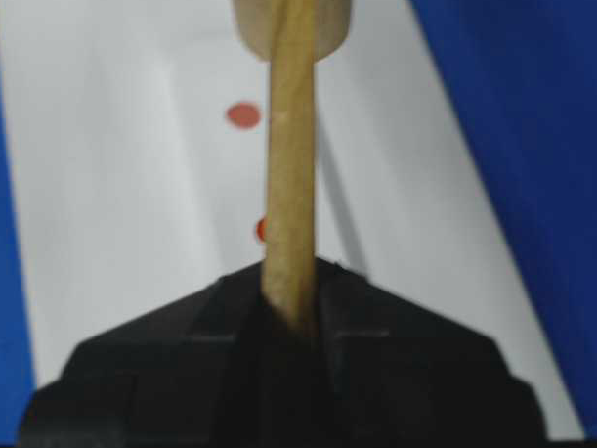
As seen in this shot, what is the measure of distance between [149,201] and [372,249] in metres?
0.112

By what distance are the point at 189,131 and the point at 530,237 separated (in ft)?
0.602

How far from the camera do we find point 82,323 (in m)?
0.284

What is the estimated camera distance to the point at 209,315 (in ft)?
0.310

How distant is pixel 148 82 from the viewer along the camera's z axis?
0.339 m

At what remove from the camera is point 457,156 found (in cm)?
33.7

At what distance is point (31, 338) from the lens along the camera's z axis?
0.281m

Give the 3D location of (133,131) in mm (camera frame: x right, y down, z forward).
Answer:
(-85, -47, 328)

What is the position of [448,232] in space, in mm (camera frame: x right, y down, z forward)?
(76, 4, 320)

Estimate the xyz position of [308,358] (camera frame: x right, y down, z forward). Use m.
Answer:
(0.002, 0.025, 0.116)

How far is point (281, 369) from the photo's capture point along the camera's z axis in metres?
0.116

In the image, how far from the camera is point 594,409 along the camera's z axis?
0.299m

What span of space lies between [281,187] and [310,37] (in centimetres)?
3.2

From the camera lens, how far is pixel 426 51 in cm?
36.5

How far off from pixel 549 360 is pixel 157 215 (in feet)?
0.655

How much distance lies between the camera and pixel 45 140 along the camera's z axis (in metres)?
0.324

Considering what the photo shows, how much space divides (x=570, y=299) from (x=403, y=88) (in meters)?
0.141

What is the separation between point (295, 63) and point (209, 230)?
18.0cm
